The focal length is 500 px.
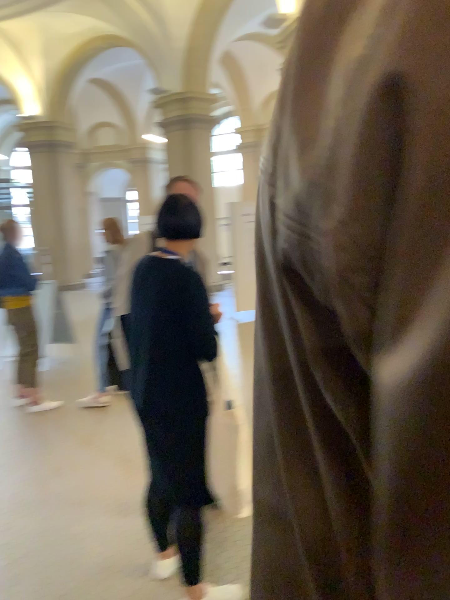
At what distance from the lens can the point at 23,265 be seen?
170 inches

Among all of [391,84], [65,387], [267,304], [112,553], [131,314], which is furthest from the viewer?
[65,387]

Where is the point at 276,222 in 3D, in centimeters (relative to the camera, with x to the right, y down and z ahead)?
(2, -3, 18)

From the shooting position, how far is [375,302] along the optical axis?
0.18 metres

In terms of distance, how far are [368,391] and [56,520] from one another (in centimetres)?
287

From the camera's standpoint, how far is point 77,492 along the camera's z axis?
2912 mm

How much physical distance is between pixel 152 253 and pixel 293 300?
1757 mm

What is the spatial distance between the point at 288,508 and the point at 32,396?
4.57m

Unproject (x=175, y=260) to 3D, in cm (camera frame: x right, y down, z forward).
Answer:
(-18, -14, 184)

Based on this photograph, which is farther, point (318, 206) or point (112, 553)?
point (112, 553)

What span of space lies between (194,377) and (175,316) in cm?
25

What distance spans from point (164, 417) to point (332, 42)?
1790mm

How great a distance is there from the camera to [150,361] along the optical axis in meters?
1.84

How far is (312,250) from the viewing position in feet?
0.62

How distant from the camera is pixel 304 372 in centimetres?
21

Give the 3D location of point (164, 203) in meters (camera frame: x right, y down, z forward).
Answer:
(-0.23, -0.36, 1.90)

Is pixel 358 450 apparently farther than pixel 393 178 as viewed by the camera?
Yes

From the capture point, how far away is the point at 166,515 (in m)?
2.00

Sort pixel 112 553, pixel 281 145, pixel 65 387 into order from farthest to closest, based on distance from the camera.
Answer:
pixel 65 387
pixel 112 553
pixel 281 145

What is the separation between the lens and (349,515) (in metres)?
0.21

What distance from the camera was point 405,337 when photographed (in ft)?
0.59

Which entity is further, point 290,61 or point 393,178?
point 290,61

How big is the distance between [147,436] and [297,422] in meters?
1.80
